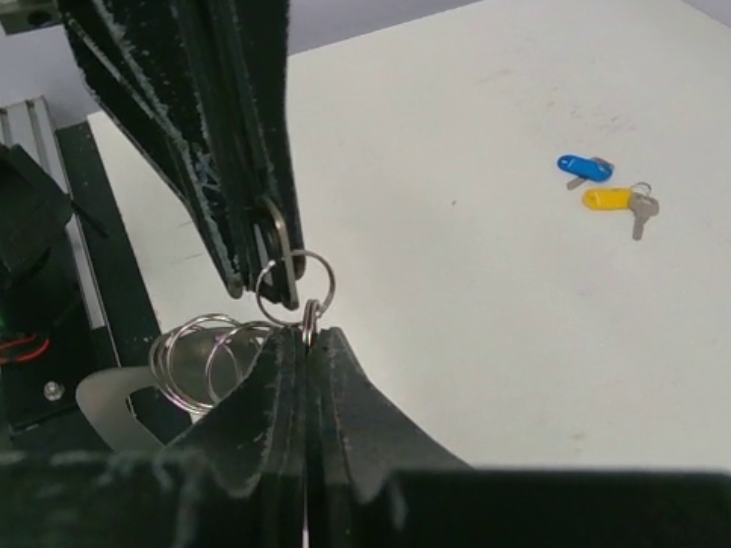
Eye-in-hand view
> camera to the spot at pixel (698, 277) distance pls
A: 12 cm B: 53 cm C: 25 cm
B: 53 cm
> I'd like to know the distance between the spot at pixel (21, 230) and the spot at pixel (8, 424).
A: 14 cm B: 10 cm C: 20 cm D: 7 cm
A: 14 cm
> What's the distance to the spot at pixel (377, 453) from the camera position?
A: 8 cm B: 5 cm
A: 8 cm
> From the camera, how far is the spot at pixel (264, 161)?
A: 15 cm B: 28 cm
A: 15 cm
> Check the photo: how much farther is the spot at pixel (456, 55) than the spot at pixel (8, 424)?
A: 47 cm B: 30 cm C: 19 cm D: 73 cm
B: 30 cm
